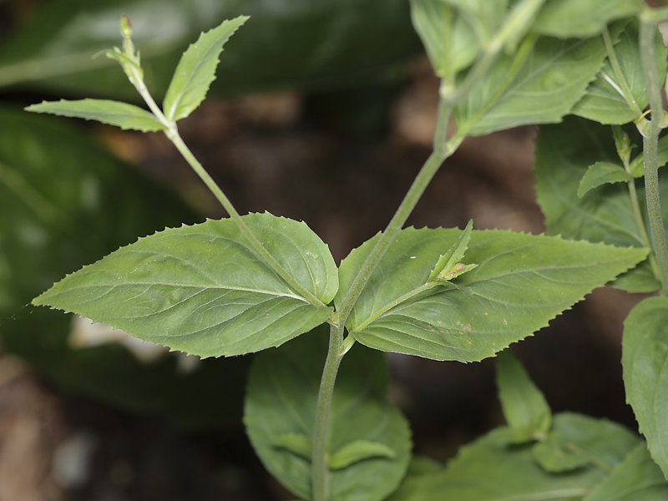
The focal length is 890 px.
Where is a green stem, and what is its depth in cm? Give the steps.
Pixel: (219, 193)
Opposite edges: (129, 76), (319, 306)
Size in the image = sqrt((319 - 129)^2 + (306 - 76)^2) = 298 px
Real size: about 5.2 cm
Depth = focal length * real size / size in the image = 890 * 5.2 / 298 = 15.5 cm
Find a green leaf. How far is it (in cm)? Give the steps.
Pixel: (473, 296)
Opposite edges: (337, 303), (645, 255)
Size in the image = sqrt((645 - 337)^2 + (303 - 255)^2) = 312 px
Real size: about 5.9 cm
Depth = focal length * real size / size in the image = 890 * 5.9 / 312 = 16.8 cm
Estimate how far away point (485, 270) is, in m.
0.170
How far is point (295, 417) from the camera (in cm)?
21.7
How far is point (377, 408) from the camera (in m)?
0.220
